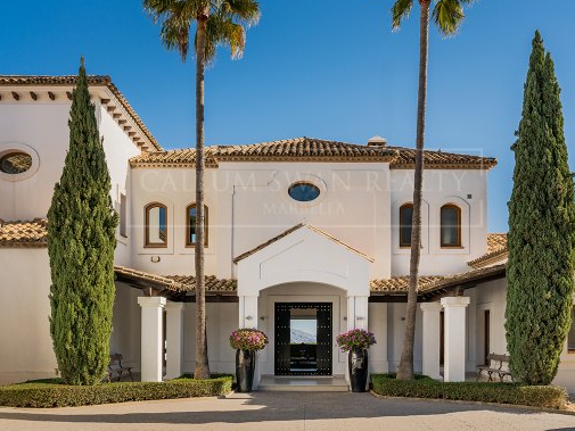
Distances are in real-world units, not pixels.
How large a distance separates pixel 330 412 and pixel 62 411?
5.89 meters

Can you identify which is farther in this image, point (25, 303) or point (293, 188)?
point (293, 188)

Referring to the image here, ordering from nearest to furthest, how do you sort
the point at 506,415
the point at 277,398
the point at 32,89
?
the point at 506,415
the point at 277,398
the point at 32,89

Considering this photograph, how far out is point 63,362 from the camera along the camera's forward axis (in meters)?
17.2

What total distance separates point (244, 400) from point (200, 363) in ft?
7.01

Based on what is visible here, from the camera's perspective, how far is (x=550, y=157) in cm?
1693

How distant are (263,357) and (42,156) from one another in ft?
31.6

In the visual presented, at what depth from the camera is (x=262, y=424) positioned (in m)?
14.1

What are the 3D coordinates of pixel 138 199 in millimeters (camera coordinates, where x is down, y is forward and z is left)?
(-581, 25737, 5325)

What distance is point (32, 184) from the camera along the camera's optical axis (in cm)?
2244

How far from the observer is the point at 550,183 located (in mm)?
16827

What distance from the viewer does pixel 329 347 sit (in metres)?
24.4

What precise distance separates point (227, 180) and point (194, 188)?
1.54 metres

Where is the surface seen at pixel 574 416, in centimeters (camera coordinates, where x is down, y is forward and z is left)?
(421, 1503, -601)

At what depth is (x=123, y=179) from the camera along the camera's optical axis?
24999 millimetres

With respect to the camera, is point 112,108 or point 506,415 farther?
point 112,108

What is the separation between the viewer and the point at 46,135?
22444mm

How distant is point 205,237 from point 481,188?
32.4 feet

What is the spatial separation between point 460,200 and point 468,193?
1.22 ft

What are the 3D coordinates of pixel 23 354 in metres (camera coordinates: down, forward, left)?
(3.79, 19.93, 7.22)

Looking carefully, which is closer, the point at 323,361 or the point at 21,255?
the point at 21,255

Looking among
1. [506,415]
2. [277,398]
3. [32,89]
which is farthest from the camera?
[32,89]

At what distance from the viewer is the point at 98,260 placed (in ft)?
58.1
